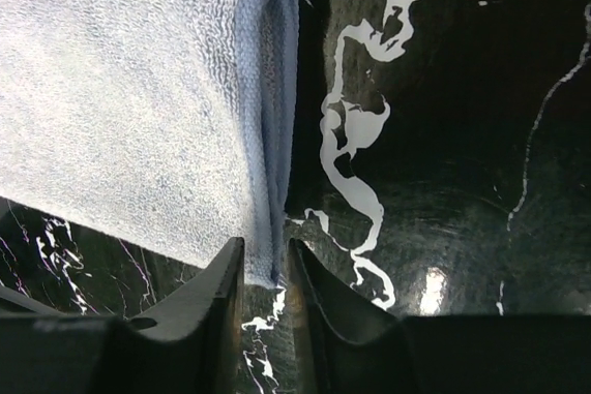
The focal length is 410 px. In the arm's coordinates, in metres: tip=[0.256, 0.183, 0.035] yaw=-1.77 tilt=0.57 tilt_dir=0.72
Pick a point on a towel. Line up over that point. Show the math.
Towel: at (115, 78)
Spot straight below the gripper: (266, 246)
Error right in the image ≈ -0.062 m
Error up in the image ≈ 0.055 m
Image right, in the arm's axes = (cos(yaw), sin(yaw)) = (cos(-1.77), sin(-1.77)) = (-0.198, -0.980)
Image up, in the arm's axes = (-sin(yaw), cos(yaw)) = (0.980, -0.198)
Move = error right × image right + error up × image up = -0.062 × (-0.198, -0.980) + 0.055 × (0.980, -0.198) = (0.066, 0.050) m
Goal = tip + move = (0.256, 0.183) + (0.066, 0.050) = (0.322, 0.233) m
Distance to move = √(0.066² + 0.050²) = 0.083 m
Lined up before the move (within 0.02 m)? 0.083 ≥ 0.02, so no
